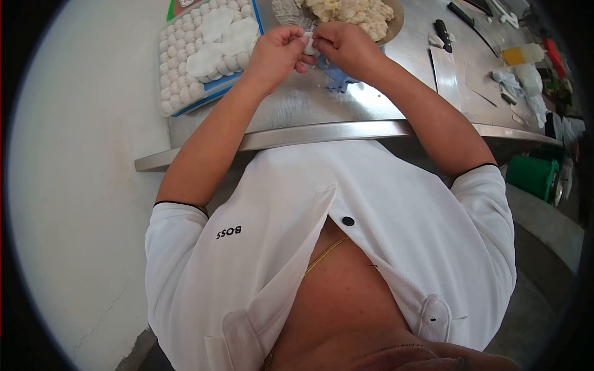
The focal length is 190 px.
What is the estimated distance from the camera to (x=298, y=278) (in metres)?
0.124

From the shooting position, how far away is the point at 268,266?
0.135 meters

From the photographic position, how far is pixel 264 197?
209mm

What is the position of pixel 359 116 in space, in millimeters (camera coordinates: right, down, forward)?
(142, -149, 421)

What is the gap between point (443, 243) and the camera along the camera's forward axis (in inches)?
5.17

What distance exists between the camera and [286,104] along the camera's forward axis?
427mm

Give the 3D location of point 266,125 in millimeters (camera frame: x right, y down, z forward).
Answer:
(-80, -130, 443)

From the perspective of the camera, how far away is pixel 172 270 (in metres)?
0.155

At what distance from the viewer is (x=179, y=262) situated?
0.162m

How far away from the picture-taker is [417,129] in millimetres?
242

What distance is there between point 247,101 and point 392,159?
21.4cm

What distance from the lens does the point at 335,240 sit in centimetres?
16.3

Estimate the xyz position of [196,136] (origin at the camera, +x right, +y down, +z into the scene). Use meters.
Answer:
(-0.147, -0.060, 0.238)

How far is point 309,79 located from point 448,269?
0.445 meters
